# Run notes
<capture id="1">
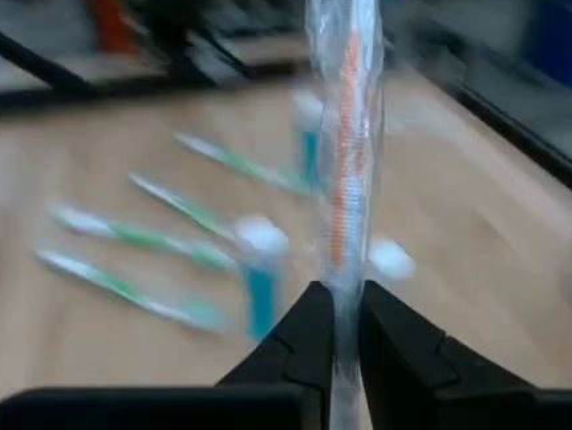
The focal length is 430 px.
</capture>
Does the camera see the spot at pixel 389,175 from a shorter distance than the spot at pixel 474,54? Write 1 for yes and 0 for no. 1
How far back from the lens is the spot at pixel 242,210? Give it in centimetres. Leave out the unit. 41.4
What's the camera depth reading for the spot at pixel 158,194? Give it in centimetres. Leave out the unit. 43.1
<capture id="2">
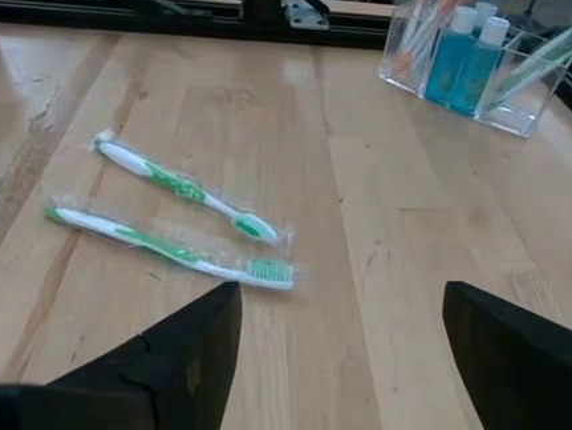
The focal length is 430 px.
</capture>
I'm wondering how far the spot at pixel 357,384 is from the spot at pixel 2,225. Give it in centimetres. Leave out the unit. 25.3
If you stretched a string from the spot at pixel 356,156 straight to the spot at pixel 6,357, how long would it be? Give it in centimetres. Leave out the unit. 29.3
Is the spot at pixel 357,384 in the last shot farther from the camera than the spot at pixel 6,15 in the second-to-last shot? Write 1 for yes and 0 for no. 0
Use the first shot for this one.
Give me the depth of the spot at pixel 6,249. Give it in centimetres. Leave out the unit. 37.9
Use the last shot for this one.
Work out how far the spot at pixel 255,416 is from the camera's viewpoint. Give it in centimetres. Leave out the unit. 21.5
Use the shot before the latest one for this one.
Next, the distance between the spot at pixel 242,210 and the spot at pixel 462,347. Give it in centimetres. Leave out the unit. 35.3
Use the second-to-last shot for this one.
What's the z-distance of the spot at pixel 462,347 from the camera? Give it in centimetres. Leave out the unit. 6.9
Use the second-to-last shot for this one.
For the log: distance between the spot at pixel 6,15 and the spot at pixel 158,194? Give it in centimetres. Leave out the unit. 359.2
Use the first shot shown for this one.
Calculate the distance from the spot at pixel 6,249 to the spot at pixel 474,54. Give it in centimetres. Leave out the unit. 348.7
